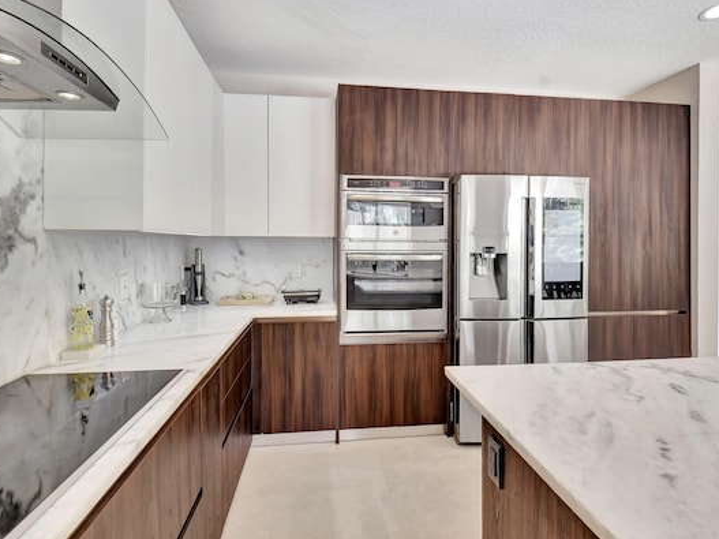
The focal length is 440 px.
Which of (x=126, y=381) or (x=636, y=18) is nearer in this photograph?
(x=126, y=381)

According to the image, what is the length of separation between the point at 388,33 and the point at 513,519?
8.76 feet

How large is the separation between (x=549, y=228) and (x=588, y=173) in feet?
1.94

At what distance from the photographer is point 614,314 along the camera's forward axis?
10.2 ft

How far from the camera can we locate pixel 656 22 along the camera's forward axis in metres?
2.57

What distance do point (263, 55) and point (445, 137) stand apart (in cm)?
138

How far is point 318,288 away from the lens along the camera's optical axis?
11.5 feet

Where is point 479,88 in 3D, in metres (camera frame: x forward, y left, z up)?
(3.69, -1.02, 1.54)

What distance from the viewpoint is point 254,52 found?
3.03 metres

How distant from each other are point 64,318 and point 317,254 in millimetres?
1971

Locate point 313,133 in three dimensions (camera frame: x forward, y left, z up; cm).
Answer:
(311, 32, 96)

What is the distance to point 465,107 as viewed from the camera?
2.95 meters

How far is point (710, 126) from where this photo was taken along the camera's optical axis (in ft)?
10.3

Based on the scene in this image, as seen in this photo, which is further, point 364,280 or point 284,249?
point 284,249

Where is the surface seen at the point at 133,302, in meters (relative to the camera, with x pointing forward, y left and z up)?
(2.32, 1.17, -0.17)

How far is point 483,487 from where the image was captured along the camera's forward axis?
1248 mm

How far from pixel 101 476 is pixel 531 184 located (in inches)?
107

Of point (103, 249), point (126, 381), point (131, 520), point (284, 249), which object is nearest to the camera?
point (131, 520)

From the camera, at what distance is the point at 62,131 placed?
150cm

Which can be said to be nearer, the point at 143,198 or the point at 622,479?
the point at 622,479

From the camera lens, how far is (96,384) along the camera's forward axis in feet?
4.51

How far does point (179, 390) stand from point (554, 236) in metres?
2.47

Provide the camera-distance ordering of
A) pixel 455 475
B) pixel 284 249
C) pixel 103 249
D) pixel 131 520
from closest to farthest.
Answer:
pixel 131 520, pixel 103 249, pixel 455 475, pixel 284 249
